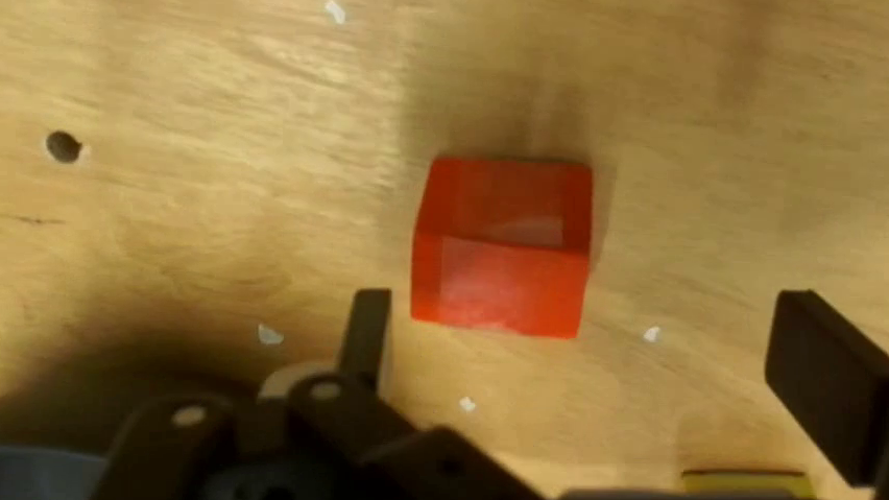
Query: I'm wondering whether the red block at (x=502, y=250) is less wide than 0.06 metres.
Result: yes
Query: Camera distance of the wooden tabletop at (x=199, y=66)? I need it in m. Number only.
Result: 0.19
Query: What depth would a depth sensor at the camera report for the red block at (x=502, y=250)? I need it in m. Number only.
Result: 0.17
